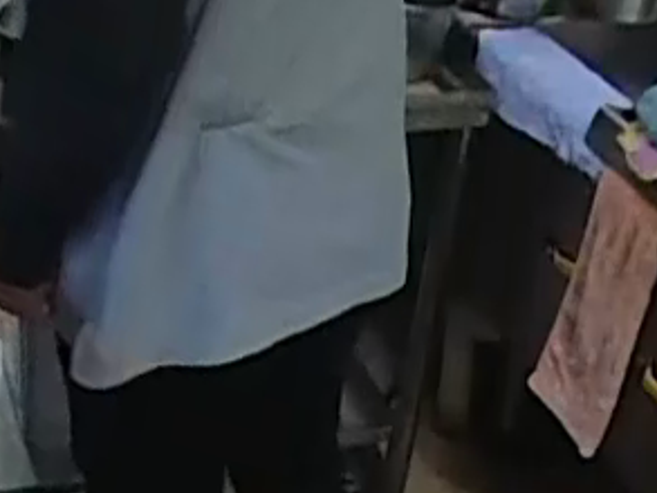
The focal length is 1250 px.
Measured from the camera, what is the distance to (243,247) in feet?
3.331

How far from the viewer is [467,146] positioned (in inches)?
63.28

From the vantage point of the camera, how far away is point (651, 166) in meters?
1.323

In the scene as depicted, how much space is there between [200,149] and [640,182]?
1.937 ft

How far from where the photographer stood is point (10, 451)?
1.696 meters

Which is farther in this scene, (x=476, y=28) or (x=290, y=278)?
(x=476, y=28)

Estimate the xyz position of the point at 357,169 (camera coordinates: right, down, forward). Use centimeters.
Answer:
(2.5, -6.6, 107.8)

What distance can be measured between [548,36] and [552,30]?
1.0 centimetres

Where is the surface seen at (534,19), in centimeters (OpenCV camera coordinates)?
(27.0, -29.8, 167.6)

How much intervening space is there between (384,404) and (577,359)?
53.2 centimetres

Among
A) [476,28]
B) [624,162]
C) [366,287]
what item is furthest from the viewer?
[476,28]

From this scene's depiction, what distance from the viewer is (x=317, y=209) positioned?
1.028m

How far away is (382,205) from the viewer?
1087 millimetres

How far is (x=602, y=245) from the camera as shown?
4.526ft

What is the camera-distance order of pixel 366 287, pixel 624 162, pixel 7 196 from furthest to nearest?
pixel 624 162
pixel 366 287
pixel 7 196

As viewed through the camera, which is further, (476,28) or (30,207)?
(476,28)

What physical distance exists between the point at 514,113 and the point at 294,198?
68.4 centimetres

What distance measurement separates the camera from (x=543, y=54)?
1652 mm

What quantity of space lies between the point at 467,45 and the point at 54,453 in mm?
800

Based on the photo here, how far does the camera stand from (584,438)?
150.8cm

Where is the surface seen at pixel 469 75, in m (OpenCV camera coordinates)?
(0.184, -0.224, 1.659)

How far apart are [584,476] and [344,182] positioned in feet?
3.458

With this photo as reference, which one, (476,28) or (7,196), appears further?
(476,28)
